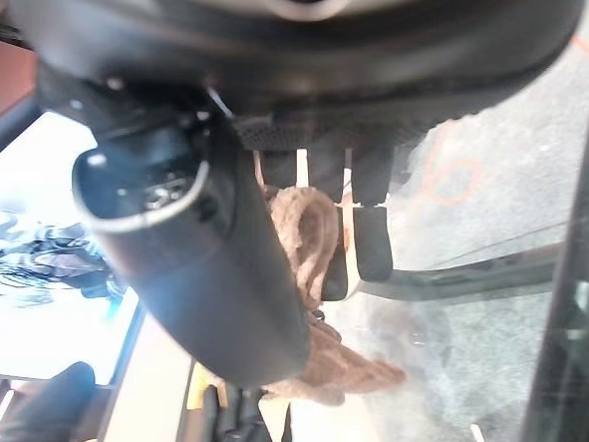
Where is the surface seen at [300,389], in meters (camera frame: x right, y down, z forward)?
(0.002, 0.070, 0.123)

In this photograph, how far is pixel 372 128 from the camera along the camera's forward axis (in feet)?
0.219

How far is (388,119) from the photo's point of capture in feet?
0.204

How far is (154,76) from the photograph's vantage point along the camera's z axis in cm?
5.1

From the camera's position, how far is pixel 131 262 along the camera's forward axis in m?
0.058

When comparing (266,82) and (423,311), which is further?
(423,311)

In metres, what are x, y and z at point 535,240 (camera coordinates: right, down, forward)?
(0.457, 0.038, 0.565)

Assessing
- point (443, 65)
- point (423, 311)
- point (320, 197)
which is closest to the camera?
point (443, 65)

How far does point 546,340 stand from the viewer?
19.3cm

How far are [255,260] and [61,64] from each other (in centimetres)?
4.8

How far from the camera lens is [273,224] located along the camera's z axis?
7.4 centimetres

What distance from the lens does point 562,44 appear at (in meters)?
0.048

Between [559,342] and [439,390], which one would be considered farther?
[439,390]

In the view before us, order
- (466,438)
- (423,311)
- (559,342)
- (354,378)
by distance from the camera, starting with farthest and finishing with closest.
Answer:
(423,311) → (466,438) → (559,342) → (354,378)

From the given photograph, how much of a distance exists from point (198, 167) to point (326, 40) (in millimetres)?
29

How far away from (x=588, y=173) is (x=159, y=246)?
0.268m

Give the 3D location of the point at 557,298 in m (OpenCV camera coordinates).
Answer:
(0.173, 0.051, 0.195)

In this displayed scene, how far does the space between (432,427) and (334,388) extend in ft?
2.331

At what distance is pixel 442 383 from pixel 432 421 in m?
0.090

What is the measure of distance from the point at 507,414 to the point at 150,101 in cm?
71.6

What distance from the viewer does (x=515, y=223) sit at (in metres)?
0.601

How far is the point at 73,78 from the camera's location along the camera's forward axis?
51 millimetres

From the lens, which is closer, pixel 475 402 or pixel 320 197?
pixel 320 197
